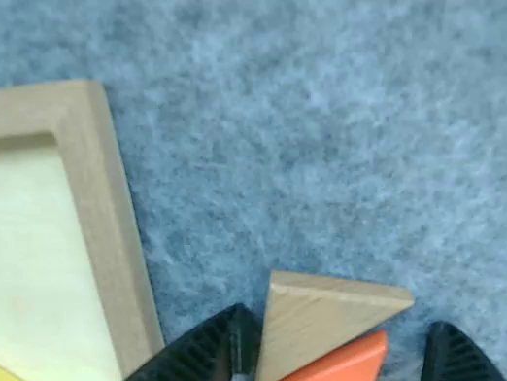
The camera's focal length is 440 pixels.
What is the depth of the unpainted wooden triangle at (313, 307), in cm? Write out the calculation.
Physical size ~ 2.1 cm
Opposite edges: (294, 272), (336, 348)
Size in pixels = sqrt((336 - 294)**2 + (348 - 272)**2) = 87 px
Distance from the camera = focal length * physical size / size in pixels = 440 * 2.1 / 87 = 10.6 cm
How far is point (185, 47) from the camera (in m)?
0.096
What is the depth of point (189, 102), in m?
0.099
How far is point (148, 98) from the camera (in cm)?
10.0
